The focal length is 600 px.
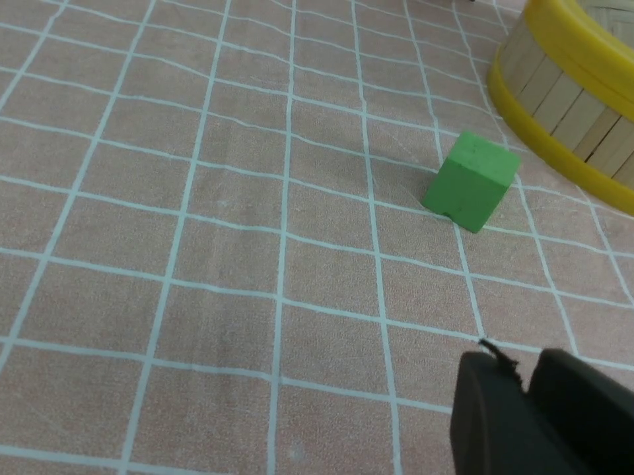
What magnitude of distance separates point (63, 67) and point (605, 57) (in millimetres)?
309

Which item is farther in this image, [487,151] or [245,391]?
[487,151]

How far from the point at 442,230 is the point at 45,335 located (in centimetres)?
20.4

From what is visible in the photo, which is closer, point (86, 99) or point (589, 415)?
point (589, 415)

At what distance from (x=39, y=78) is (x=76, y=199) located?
0.092 meters

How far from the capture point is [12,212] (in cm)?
24.6

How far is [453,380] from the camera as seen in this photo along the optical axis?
25.7cm

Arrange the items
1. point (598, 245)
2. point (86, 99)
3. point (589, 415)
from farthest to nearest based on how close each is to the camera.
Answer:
point (598, 245) > point (86, 99) > point (589, 415)

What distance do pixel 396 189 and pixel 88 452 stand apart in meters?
0.213

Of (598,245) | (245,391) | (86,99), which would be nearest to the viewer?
(245,391)

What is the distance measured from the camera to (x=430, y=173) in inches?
14.13

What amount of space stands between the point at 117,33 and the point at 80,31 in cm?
2.1

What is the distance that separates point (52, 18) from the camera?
0.350m

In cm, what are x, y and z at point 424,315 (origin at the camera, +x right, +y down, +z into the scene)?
(5.0, 3.6, 27.9)

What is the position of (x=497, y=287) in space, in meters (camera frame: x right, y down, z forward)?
(0.091, 0.025, 0.307)

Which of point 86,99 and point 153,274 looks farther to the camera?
point 86,99

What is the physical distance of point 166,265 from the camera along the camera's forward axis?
0.825ft

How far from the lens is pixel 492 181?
12.22 inches

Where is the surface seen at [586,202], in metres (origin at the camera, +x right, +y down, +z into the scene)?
(0.168, -0.022, 0.385)

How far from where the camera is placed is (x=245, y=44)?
15.58 inches

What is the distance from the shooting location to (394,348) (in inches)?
10.21

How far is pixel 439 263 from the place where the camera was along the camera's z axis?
0.306 meters

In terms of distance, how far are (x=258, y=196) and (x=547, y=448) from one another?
22.6 cm
